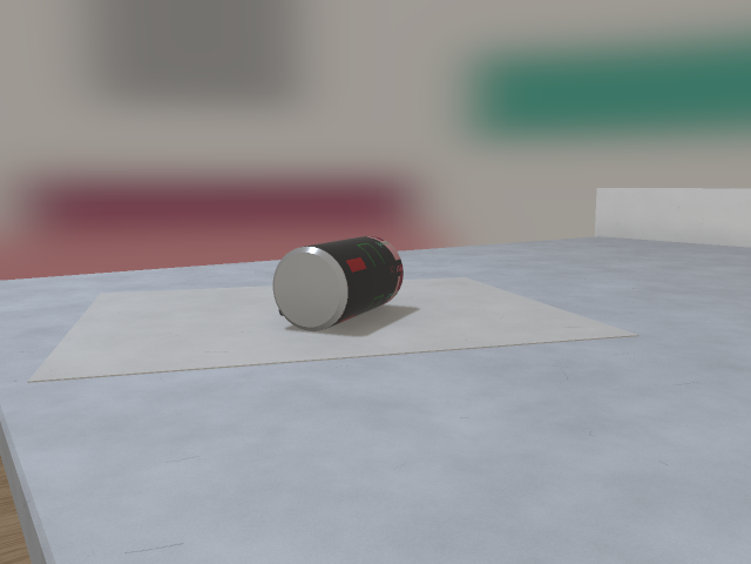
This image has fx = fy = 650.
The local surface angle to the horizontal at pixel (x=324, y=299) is 90 deg.
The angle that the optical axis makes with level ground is 8 deg.
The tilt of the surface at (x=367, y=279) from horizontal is 82 deg.
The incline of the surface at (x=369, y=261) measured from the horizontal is 58 deg.
